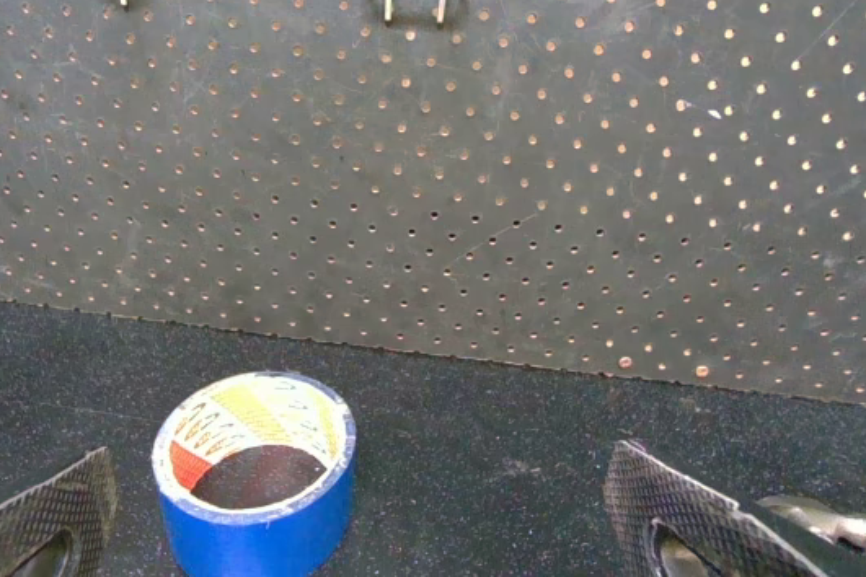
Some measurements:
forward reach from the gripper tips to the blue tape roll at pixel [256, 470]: 13.3 centimetres
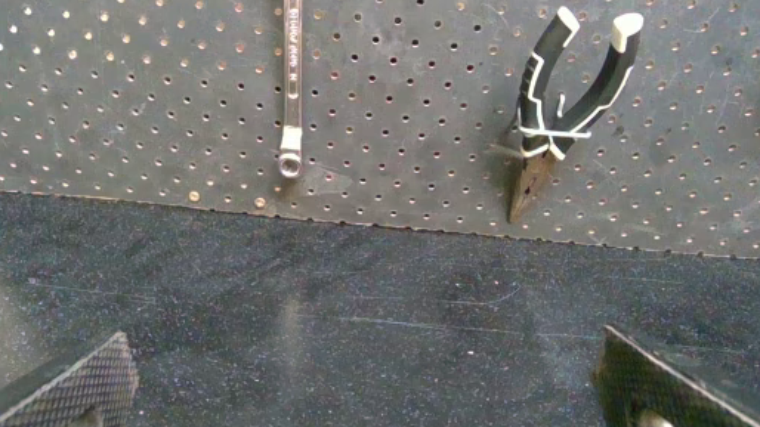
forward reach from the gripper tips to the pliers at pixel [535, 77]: 21.7 centimetres
